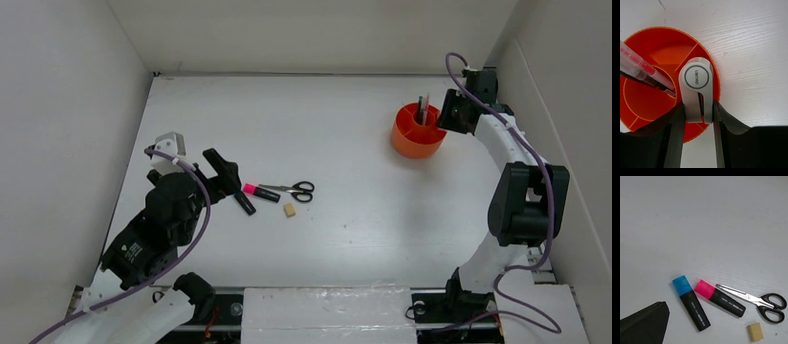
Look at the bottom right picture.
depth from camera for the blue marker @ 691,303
15.5 inches.
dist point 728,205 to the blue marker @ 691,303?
9.9 inches.
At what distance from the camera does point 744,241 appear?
19.3 inches.
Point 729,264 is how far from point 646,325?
13.8 inches.
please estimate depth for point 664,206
18.8 inches.
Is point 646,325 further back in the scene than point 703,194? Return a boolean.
False
